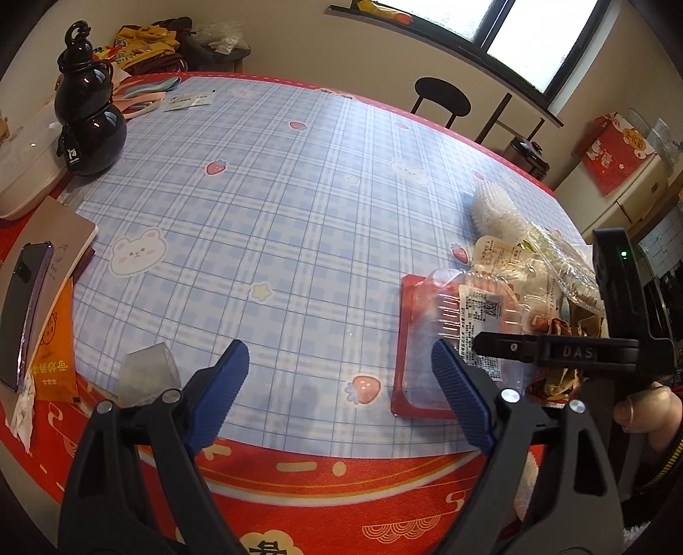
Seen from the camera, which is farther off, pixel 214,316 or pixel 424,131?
pixel 424,131

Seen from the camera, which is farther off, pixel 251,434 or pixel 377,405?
pixel 377,405

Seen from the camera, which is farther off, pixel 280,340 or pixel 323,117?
pixel 323,117

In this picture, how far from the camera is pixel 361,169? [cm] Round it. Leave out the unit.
34

